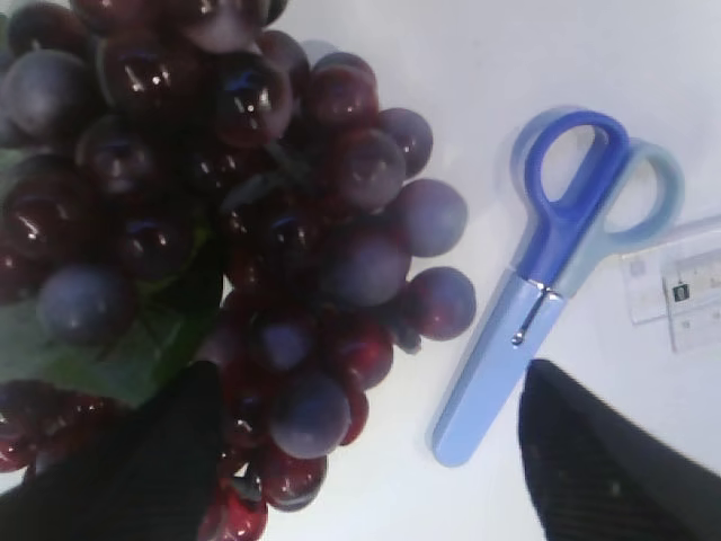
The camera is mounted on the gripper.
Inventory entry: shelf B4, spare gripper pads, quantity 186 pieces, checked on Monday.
I'd like to know how much farther the spot at pixel (91, 171) is than the spot at pixel (144, 493) from where the camera is. I need it in centimeters. -> 2.6 centimeters
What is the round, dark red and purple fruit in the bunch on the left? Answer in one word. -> Grapes
From the camera's point of view, which is nearer: the spot at pixel (166, 215) or the blue scissors at (553, 271)? -> the spot at pixel (166, 215)
In this picture, how far from the camera is the spot at pixel (181, 69)? I need it in centimeters. -> 10.2 centimeters
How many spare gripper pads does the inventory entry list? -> 186 pieces
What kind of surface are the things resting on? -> They are resting on a plain white surface.
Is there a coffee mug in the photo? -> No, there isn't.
The spot at pixel (195, 161): less than 4.8 centimeters from camera? (Y/N) -> N
